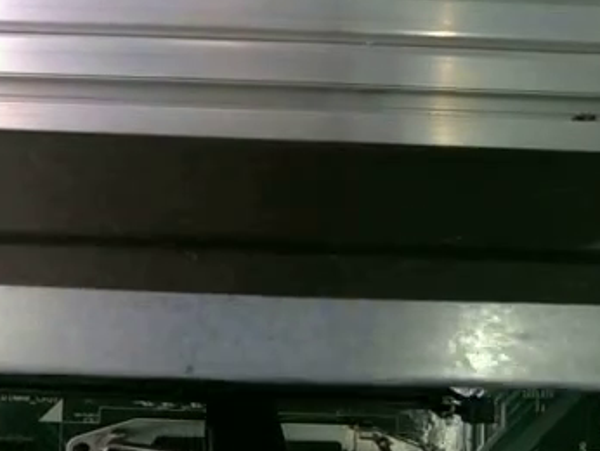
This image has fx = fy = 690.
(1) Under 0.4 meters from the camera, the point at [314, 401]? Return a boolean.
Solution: true
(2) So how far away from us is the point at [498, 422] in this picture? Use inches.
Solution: roughly 8.4 inches
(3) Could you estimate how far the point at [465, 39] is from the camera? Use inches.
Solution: roughly 9.5 inches
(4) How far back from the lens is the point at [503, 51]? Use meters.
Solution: roughly 0.245 meters
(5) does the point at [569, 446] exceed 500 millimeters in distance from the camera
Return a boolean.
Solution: false
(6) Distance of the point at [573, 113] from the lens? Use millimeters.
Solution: roughly 250 millimeters
